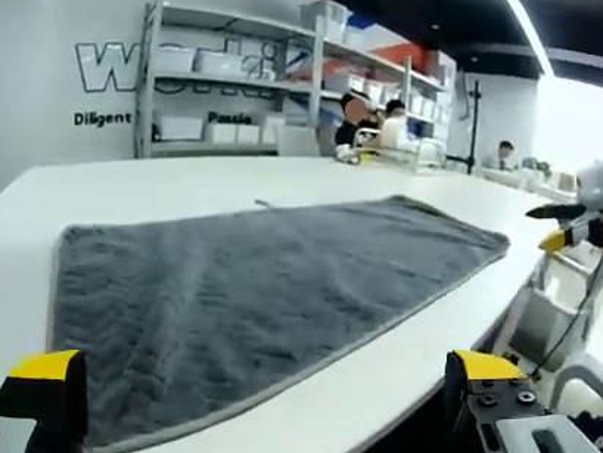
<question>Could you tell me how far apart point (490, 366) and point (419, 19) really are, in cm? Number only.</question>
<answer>484.2</answer>
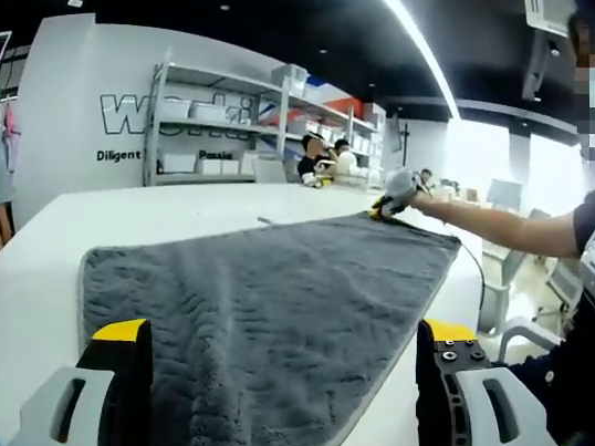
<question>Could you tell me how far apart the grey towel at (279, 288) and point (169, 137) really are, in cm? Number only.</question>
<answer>275.0</answer>
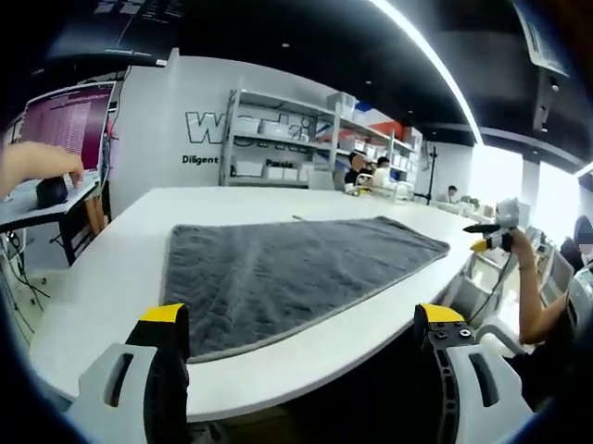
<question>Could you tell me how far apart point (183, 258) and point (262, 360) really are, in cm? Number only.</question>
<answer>21.4</answer>
